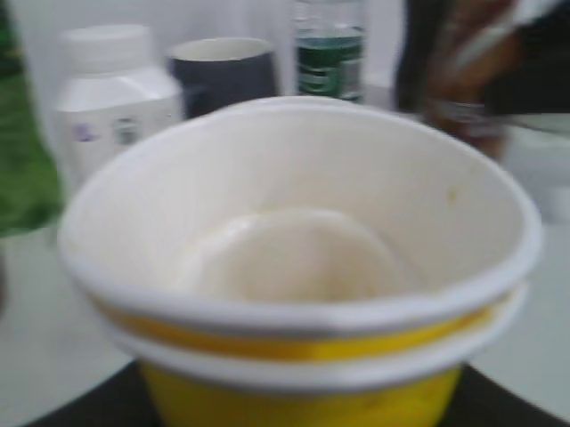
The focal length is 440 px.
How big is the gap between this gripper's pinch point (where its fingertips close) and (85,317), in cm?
13.4

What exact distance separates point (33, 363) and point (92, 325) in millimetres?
27

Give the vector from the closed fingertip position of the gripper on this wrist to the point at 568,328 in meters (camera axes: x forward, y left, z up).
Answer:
(0.068, -0.118, -0.020)

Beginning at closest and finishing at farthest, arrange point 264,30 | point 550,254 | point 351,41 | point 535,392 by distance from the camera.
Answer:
point 535,392 < point 550,254 < point 351,41 < point 264,30

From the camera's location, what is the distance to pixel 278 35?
46.7 cm

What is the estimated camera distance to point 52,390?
17.5 cm

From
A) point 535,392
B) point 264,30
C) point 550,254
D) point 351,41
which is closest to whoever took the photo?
point 535,392

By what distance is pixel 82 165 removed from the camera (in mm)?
211

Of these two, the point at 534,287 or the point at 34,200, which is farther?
the point at 34,200

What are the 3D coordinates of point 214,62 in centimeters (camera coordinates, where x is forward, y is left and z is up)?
(31.1, 5.0, 9.6)

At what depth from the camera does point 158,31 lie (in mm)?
394

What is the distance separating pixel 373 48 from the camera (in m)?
0.52

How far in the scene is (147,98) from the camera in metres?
0.20

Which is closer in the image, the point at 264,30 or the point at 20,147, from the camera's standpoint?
the point at 20,147

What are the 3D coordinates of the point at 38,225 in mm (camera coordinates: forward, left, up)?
(280, 156, -17)

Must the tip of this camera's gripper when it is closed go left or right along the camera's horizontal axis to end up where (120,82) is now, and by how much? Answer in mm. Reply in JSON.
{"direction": "left", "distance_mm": 79}

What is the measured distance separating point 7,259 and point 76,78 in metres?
0.12

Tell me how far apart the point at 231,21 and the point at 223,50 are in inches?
2.82

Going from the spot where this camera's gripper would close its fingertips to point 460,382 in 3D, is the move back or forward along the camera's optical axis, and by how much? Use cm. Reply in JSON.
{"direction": "back", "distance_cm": 4.5}

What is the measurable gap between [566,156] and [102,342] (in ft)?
1.07

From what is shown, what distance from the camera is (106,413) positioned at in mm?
65

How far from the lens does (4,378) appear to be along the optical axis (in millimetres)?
181

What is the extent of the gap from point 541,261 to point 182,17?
1.139 feet

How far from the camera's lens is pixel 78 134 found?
203 mm

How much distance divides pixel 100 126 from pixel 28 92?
0.305 ft

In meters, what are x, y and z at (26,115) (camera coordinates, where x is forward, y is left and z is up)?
(0.259, 0.152, 0.049)

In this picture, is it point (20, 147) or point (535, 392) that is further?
point (20, 147)
